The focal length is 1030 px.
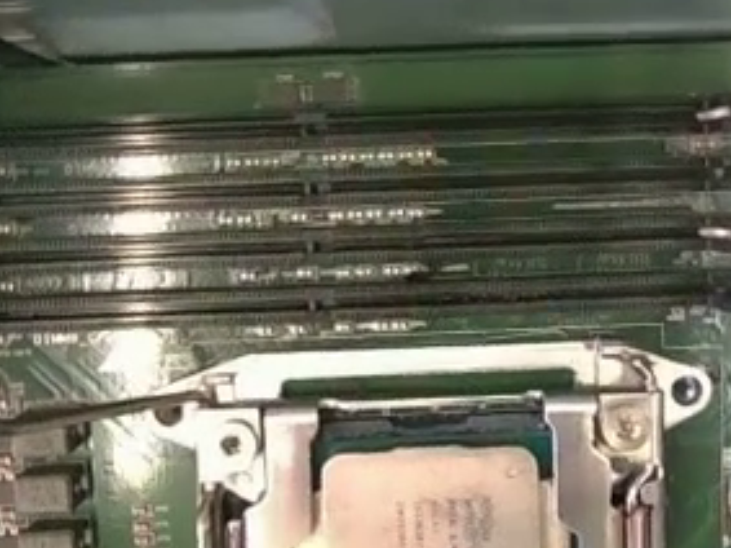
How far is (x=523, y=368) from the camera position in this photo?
183 mm

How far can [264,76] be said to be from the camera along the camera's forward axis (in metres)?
0.18

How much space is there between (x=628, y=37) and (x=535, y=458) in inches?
2.95

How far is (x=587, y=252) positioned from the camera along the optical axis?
18.0cm

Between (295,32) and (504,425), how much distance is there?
0.251ft

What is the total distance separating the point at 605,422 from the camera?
179mm

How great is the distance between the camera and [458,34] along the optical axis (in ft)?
0.56

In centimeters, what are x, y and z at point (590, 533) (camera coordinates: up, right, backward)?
(-4.6, 4.0, -18.0)

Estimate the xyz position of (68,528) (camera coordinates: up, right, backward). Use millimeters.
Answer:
(-45, -52, -186)

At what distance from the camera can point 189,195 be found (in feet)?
0.60

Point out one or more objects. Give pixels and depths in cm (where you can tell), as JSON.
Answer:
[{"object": "thin wire lever", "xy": [6, 430]}, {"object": "cover", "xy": [251, 456], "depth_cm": 18.2}]

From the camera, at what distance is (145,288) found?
18.6 cm

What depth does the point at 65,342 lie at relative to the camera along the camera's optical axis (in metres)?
0.19

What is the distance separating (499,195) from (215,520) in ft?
0.25

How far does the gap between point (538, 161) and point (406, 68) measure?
0.093 feet
